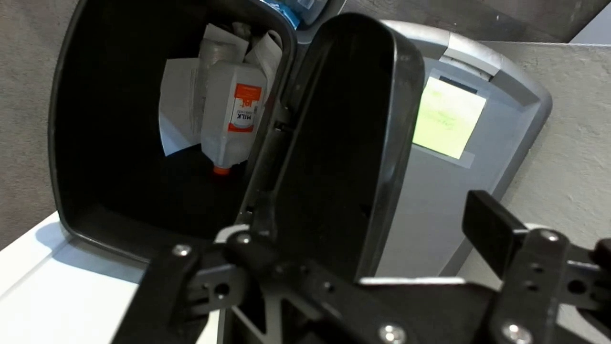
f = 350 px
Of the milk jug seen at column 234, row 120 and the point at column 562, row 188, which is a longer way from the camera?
The milk jug seen at column 234, row 120

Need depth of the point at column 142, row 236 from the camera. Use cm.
About 55.1 centimetres

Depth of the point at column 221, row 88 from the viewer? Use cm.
About 73.7 centimetres

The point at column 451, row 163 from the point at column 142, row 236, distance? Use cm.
About 46.8 centimetres

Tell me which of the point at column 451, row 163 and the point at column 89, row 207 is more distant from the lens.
The point at column 89, row 207

